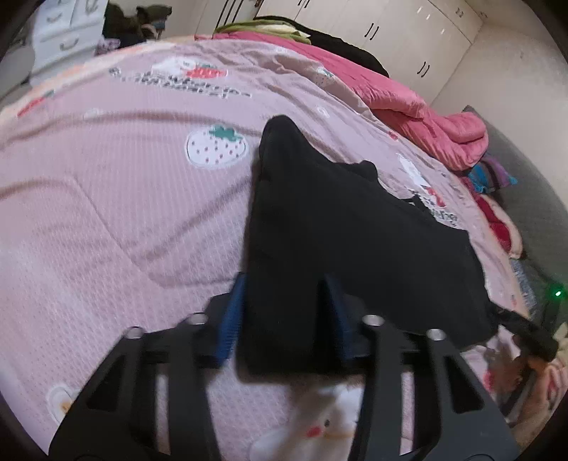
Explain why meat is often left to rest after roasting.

Resting lets the juices settle back through the meat so it stays moist when cut.

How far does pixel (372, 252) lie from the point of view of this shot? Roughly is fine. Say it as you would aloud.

sixteen centimetres

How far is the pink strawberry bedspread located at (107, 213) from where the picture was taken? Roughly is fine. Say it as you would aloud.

eleven centimetres

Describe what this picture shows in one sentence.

A black garment lies on a bed with a pink strawberry-patterned cover, with black gripper fingers at the bottom edge and white cabinets in the background.

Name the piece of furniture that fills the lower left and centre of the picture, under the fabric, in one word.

Bed

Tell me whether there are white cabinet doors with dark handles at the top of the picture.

Yes, there are white cabinet doors with dark handles at the top.

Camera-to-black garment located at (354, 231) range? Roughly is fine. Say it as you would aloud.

seventeen centimetres

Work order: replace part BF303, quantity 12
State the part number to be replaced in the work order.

The part number to be replaced is BF303.

